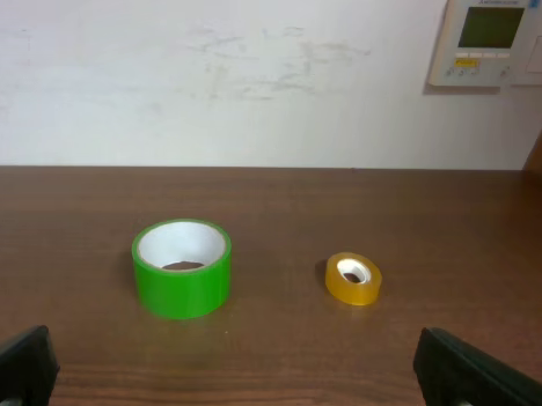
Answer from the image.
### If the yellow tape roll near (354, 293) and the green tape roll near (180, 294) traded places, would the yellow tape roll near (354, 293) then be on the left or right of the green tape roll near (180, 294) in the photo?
left

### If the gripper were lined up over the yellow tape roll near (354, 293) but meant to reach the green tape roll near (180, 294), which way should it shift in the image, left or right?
left

